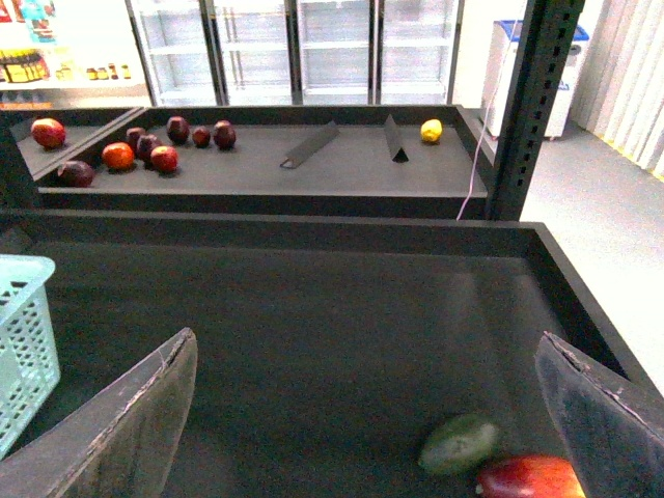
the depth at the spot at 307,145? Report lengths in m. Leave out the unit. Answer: 1.321
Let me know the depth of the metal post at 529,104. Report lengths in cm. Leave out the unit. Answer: 70.2
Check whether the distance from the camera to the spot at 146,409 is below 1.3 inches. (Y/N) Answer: N
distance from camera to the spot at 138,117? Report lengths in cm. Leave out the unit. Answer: 147.9
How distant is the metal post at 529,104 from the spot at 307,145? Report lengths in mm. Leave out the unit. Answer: 752
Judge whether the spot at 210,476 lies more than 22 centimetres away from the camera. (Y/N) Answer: Y
